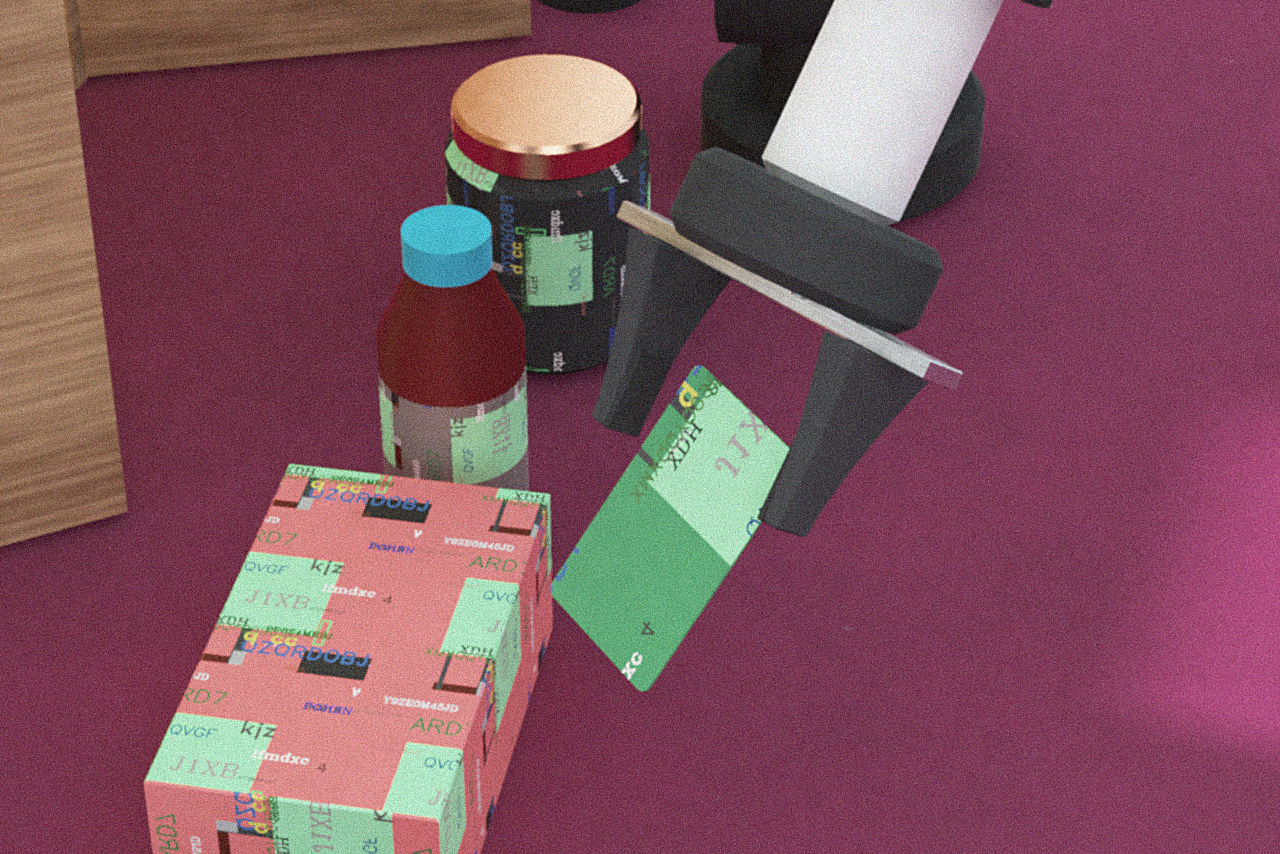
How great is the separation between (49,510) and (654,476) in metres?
0.28

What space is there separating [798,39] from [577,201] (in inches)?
6.27

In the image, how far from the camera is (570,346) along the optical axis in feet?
3.81

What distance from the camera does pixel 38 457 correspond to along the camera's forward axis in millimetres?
1074

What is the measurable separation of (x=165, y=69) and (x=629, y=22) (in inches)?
8.37

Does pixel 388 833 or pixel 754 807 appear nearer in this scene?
pixel 388 833

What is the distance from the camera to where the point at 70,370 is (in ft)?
3.48

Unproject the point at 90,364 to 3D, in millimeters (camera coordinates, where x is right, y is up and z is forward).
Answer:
(-192, 22, 1061)

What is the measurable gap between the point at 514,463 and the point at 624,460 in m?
0.09

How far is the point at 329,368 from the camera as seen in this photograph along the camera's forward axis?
1181mm

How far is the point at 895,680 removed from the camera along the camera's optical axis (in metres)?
1.03

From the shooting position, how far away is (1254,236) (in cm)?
125.7

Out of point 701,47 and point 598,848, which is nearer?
point 598,848

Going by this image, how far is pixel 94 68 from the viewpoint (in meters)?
1.35

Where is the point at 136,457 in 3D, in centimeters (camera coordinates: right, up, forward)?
(-18.8, -1.1, 113.5)

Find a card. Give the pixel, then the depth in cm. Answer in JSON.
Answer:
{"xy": [671, 528], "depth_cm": 90.8}

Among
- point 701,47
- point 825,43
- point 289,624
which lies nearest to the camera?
point 825,43

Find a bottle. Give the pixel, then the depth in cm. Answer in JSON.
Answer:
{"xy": [452, 359], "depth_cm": 101.5}

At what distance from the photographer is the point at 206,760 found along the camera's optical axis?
0.92 metres
